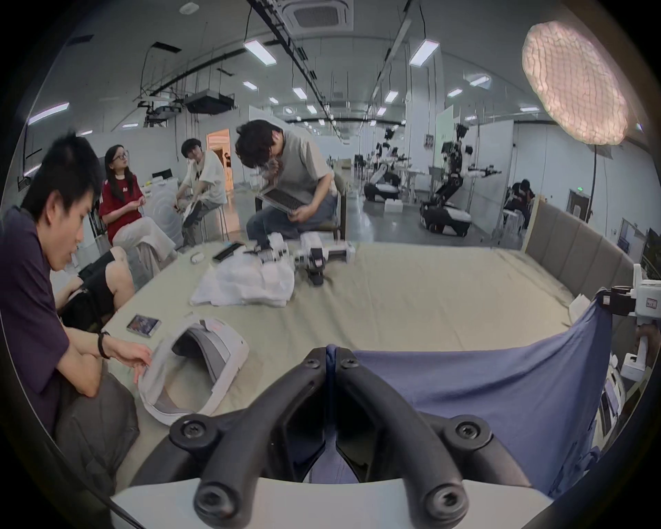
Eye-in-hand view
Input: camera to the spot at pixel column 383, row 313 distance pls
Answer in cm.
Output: 51.0 cm
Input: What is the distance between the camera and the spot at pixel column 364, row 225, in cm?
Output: 259.8 cm
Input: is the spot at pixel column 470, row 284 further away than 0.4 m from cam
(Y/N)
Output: Y
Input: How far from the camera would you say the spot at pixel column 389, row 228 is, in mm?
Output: 2502 mm
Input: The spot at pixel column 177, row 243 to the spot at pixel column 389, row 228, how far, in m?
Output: 2.744 m
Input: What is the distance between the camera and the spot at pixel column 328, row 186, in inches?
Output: 45.1 in
